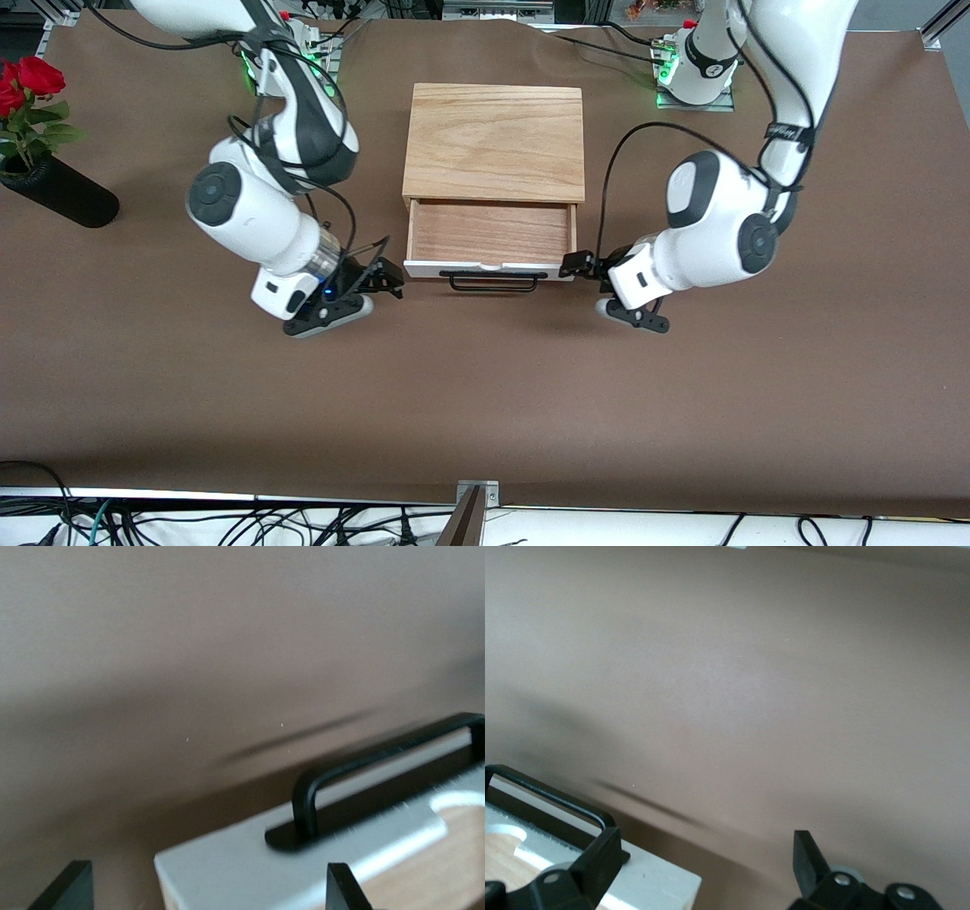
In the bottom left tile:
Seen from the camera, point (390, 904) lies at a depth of 32.2 centimetres.
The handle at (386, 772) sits 28.3 centimetres from the camera.
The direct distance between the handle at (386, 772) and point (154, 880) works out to 21.9 centimetres.
